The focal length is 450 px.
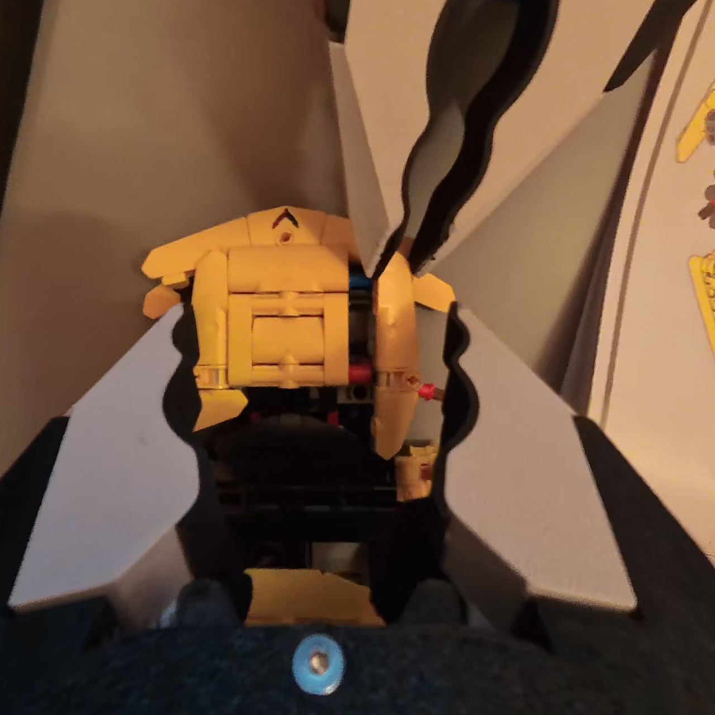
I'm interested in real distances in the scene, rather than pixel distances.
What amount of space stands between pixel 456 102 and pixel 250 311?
11.2 centimetres

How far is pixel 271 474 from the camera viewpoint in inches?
6.02

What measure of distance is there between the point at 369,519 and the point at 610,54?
5.64 inches

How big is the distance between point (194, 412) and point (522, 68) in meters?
0.109

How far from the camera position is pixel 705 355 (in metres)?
0.173

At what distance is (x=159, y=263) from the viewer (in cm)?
14.8

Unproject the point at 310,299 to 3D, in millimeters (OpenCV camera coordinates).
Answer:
(-16, -19, 146)

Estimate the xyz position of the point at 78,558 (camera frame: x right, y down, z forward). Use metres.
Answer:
(-0.040, 0.028, 0.062)

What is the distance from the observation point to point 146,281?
18.3cm

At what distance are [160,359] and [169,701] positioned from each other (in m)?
0.072

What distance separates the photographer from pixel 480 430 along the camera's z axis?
0.088 metres

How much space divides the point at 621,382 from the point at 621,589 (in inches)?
4.91

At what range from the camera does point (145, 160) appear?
17.4cm

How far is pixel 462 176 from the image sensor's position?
0.123 m

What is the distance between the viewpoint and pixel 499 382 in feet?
0.329

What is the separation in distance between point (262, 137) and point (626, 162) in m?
0.139

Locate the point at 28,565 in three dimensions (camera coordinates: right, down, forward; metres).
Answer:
(-0.046, 0.029, 0.060)

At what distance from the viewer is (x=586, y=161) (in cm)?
17.7
